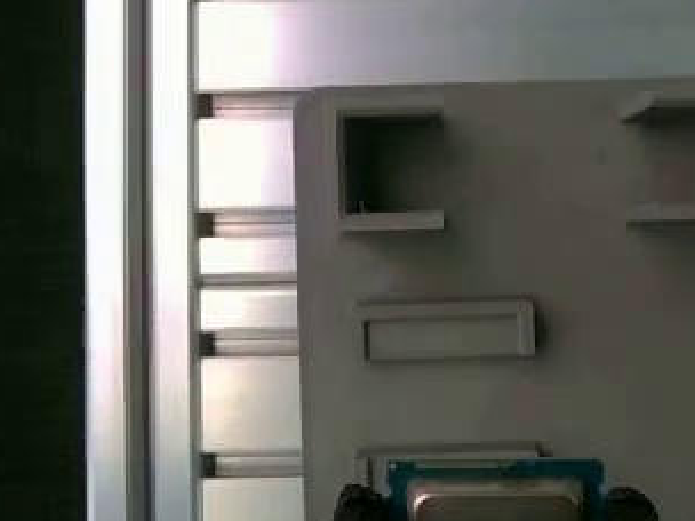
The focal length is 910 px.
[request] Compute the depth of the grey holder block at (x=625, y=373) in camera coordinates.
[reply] around 11.6in
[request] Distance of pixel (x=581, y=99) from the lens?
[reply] around 11.4in
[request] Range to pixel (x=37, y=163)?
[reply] around 46.4in
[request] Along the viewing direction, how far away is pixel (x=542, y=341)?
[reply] around 11.6in
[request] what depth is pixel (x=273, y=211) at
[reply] around 12.1in
